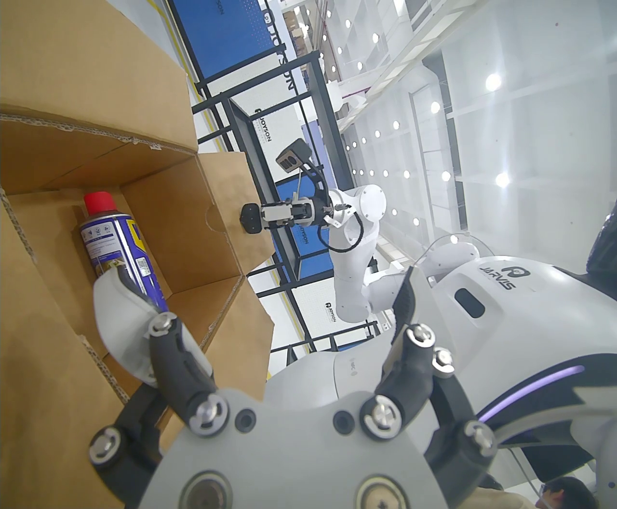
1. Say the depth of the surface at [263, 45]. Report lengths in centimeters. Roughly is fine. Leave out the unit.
247
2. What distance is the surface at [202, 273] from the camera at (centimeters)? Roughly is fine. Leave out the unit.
44
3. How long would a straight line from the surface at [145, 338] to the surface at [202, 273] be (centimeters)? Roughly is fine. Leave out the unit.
38
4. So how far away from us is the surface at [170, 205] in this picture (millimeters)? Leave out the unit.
406
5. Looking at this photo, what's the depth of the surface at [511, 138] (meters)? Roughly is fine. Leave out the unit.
3.87
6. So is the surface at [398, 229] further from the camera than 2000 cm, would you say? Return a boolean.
False
